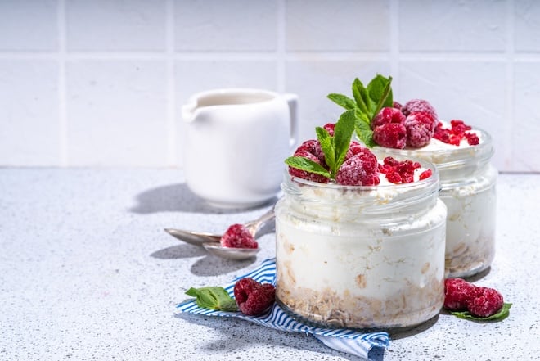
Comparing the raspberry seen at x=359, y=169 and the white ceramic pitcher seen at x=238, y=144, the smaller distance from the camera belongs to the raspberry.
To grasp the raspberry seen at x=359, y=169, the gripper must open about 21 millimeters.
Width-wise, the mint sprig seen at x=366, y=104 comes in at 35 millimeters.
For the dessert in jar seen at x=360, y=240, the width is 84 millimeters.
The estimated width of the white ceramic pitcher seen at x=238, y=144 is 72 millimeters.
